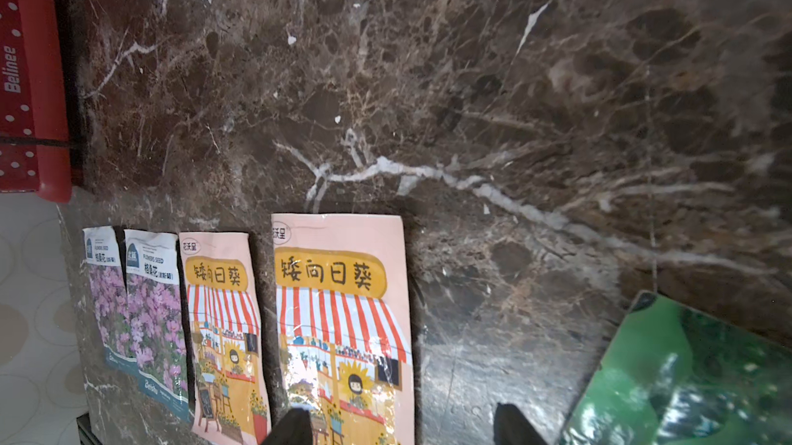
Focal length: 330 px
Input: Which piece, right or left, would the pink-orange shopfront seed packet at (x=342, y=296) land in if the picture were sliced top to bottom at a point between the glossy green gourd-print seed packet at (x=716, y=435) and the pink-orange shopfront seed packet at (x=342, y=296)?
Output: Left
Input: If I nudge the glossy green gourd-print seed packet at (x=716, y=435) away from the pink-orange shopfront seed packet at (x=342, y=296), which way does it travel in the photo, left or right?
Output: Right
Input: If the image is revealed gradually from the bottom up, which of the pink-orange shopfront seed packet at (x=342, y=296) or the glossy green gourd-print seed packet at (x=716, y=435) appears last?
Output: The pink-orange shopfront seed packet
